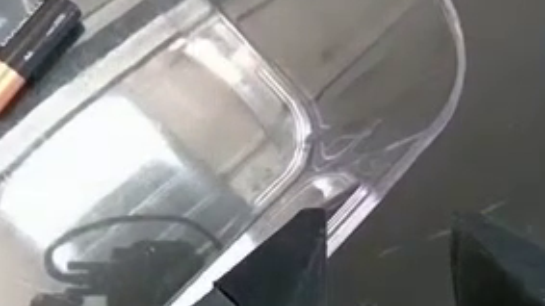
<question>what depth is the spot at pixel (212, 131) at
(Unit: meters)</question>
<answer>about 0.242 m</answer>
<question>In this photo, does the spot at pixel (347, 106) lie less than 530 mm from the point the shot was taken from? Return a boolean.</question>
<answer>true</answer>
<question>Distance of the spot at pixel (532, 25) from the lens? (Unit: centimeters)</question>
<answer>about 27.9 cm</answer>
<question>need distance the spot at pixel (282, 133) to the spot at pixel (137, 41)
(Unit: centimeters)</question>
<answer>about 6.6 cm</answer>
